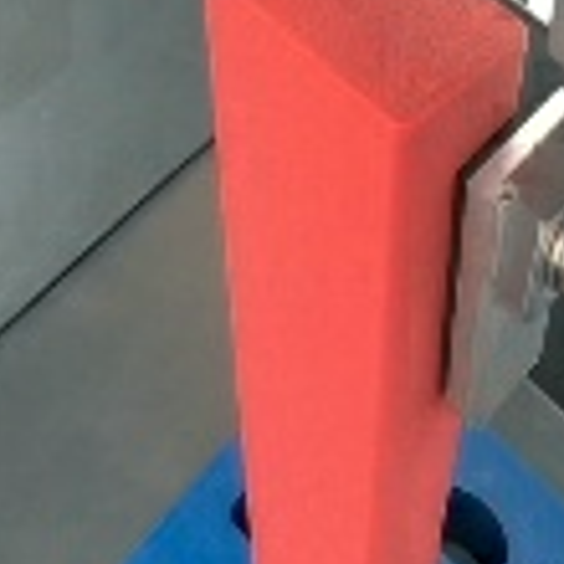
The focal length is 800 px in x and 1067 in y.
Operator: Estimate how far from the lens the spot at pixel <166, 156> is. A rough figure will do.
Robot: Somewhere near 0.59 metres.
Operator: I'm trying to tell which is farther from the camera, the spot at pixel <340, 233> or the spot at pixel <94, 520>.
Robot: Looks like the spot at pixel <94, 520>.
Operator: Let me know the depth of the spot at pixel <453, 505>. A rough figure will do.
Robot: Roughly 0.42 metres from the viewpoint.
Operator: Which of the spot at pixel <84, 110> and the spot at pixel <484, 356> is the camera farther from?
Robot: It would be the spot at pixel <84, 110>.
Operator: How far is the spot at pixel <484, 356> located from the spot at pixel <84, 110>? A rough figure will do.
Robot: That's roughly 0.48 metres.
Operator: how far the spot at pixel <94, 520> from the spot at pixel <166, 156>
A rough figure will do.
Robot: Straight line: 0.21 metres.
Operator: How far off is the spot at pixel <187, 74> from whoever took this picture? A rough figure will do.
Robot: Approximately 0.60 metres.
